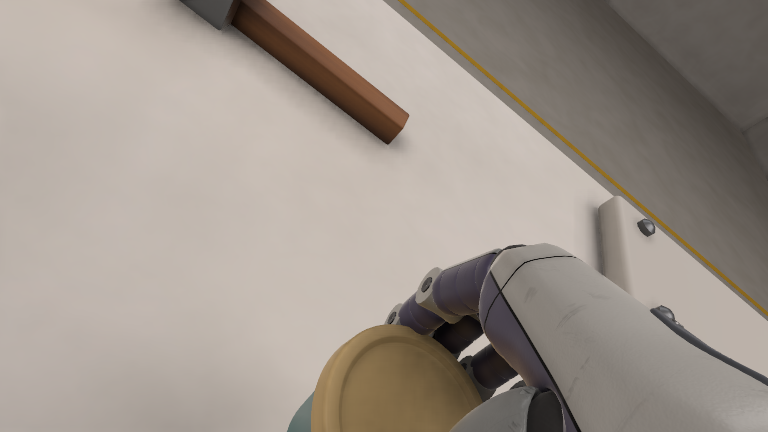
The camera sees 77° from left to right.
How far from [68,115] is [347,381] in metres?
0.241

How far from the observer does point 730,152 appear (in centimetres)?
586.5

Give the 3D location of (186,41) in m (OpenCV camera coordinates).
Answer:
(-0.151, -0.134, 0.373)

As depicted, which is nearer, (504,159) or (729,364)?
(729,364)

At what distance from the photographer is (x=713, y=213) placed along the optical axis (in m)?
4.045

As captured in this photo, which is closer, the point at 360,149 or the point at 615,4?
the point at 360,149

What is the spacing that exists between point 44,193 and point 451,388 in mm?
227

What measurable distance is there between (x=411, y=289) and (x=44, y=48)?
0.942ft

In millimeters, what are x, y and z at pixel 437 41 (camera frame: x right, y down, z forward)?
(303, -988, 2755)

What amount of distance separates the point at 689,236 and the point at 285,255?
378.7cm

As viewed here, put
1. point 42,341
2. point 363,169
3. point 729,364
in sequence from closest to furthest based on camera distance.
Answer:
point 729,364
point 42,341
point 363,169

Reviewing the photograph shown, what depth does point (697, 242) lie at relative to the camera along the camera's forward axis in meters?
3.427

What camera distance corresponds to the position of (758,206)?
5.148 m

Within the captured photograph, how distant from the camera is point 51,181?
0.848 ft

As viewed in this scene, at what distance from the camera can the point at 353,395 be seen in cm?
15.8

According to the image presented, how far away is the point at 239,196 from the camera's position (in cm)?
32.3

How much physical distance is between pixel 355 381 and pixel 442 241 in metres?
0.266

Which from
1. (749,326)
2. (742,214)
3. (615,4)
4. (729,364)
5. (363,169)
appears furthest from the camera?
(615,4)

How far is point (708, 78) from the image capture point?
6.819 meters

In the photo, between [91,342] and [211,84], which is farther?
[211,84]

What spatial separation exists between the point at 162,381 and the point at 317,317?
97 mm

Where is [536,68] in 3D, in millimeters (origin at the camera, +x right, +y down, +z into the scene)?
(1089, -1053, 3475)

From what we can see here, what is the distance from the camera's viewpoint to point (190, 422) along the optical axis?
23.5 cm
